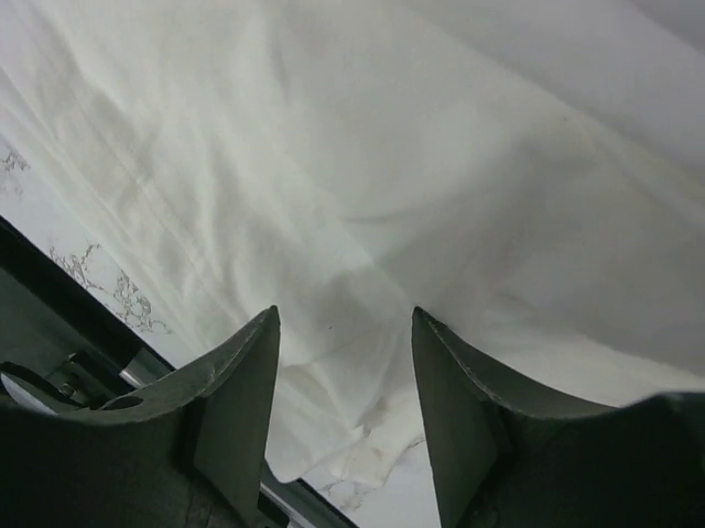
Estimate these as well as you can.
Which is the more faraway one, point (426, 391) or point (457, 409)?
Point (426, 391).
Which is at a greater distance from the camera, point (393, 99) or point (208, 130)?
Point (208, 130).
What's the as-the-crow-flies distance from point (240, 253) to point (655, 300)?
~151 millimeters.
